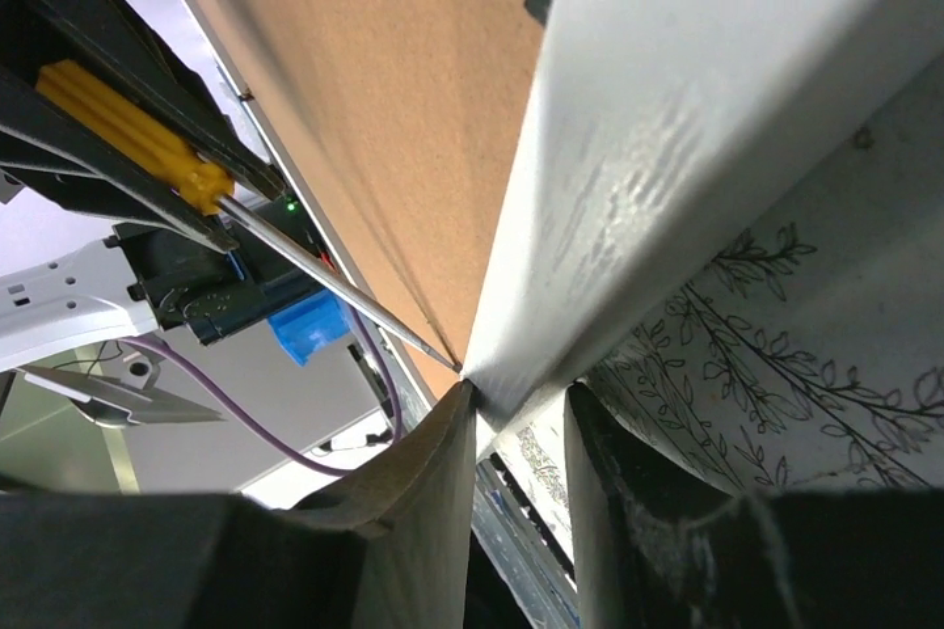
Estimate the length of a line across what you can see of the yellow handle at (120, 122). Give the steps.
Real size ~ 6.5 cm
Opposite edges: (45, 67), (219, 196)
Size in the image = sqrt((219 - 45)**2 + (196 - 67)**2) = 217 px
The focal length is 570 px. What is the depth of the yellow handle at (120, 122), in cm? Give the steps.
Distance from the camera = focal length * real size / size in the image = 570 * 6.5 / 217 = 17.1 cm
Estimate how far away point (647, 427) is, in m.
0.129
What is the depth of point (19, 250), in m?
0.665
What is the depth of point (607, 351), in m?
0.123
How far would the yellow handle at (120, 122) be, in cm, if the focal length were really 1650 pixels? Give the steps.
Distance from the camera = focal length * real size / size in the image = 1650 * 6.5 / 217 = 49.4 cm
